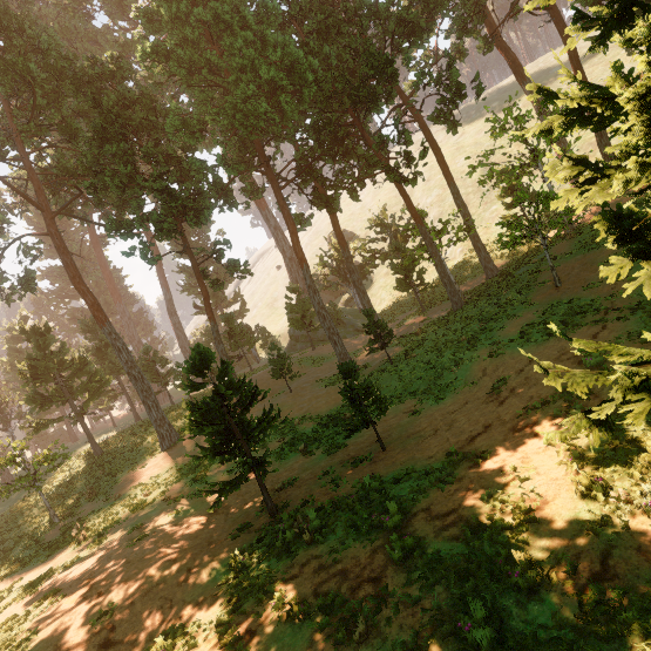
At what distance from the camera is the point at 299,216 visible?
26.2 metres

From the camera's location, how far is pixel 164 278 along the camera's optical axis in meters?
44.8

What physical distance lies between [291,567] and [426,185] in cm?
5463

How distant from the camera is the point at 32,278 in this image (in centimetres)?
2456

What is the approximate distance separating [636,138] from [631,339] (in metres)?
11.9

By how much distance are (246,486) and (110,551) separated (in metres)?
5.44

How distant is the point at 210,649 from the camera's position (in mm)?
8573

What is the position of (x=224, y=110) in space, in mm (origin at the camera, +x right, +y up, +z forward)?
(-5659, 12166, 21035)

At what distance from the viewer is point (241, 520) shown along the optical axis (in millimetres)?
13835

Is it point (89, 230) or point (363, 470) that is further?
point (89, 230)

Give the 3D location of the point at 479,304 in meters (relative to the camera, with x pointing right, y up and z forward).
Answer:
(9.39, 1.30, 22.38)

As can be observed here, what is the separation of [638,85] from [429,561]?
8.31 meters

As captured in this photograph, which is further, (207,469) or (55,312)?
(55,312)

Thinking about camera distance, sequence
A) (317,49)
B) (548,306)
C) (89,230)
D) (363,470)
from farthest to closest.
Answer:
(89,230) > (317,49) > (548,306) > (363,470)

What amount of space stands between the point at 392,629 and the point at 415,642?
23.3 inches

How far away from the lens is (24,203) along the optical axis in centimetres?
2964

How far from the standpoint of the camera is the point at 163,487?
2075 cm

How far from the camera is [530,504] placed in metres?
7.66

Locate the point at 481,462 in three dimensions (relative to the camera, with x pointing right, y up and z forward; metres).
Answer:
(4.23, -3.69, 10.10)

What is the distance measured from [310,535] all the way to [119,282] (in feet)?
197

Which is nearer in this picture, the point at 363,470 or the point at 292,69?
the point at 363,470

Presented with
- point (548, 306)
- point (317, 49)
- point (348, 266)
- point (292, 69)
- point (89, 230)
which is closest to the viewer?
point (548, 306)

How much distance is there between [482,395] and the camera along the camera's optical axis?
572 inches
